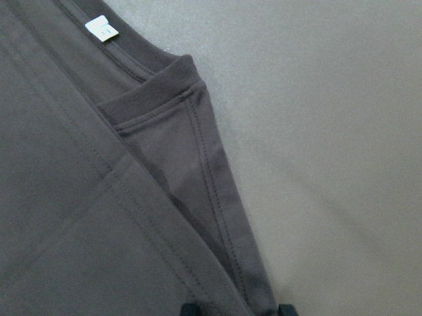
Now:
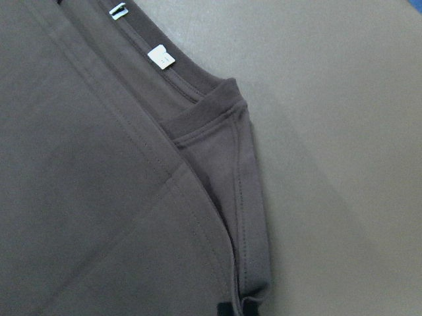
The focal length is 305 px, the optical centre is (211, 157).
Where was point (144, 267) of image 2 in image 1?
[82, 307]
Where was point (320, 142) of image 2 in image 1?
[308, 142]
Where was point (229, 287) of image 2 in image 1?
out of view
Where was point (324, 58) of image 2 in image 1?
[310, 42]
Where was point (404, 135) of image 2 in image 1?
[410, 131]
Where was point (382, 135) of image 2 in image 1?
[383, 133]
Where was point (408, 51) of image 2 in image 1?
[409, 33]
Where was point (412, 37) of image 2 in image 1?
[413, 16]
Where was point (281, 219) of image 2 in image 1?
[261, 240]
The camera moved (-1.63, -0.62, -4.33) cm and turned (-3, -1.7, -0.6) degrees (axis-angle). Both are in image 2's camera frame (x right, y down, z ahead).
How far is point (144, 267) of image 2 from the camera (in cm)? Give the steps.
In image 1: (82, 307)
Lens distortion: small
With the camera's turn undone = (82, 307) rotated by (3, 1.7, 0.6) degrees = (94, 285)
Parallax in x = 94 − 144 = -50 px
Pixels from centre = 94 − 211 = -117 px
Depth = (focal length × move right − pixels from centre × move ahead) ÷ parallax = (305 × (-1.63) − (-117) × (-4.33)) ÷ (-50) = (-497.15 − 506.61) ÷ (-50) = -1003.76 ÷ (-50) = 20.1 cm
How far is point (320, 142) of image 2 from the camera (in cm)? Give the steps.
In image 1: (308, 142)
Lens distortion: small
With the camera's turn undone = (308, 142) rotated by (3, 1.7, 0.6) degrees = (319, 127)
Parallax in y = 127 − 142 = -15 px
Pixels from centre = 127 − 157 = -30 px
Depth = (focal length × move down − pixels from centre × move ahead) ÷ parallax = (305 × (-0.62) − (-30) × (-4.33)) ÷ (-15) = (-189.1 − 129.9) ÷ (-15) = -319 ÷ (-15) = 21.3 cm
